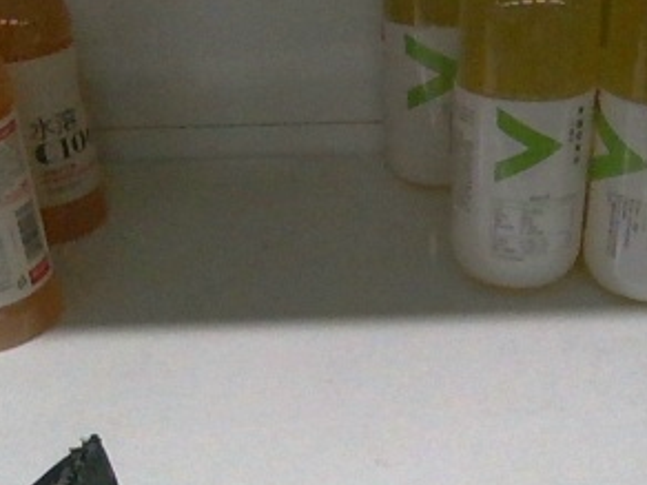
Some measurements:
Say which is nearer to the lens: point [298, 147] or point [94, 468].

point [94, 468]

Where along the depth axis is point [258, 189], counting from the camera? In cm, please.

56.3

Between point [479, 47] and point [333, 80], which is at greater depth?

point [333, 80]

